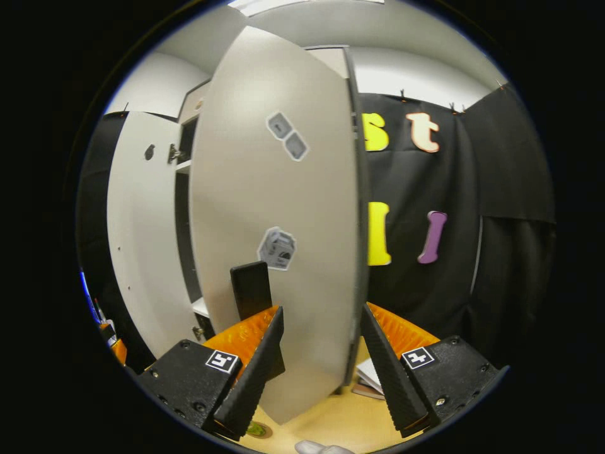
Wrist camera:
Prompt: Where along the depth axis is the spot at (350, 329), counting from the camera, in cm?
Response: 32.9 cm

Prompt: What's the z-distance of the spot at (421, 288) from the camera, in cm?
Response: 79.0 cm

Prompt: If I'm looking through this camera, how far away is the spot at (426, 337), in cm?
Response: 7.5 cm

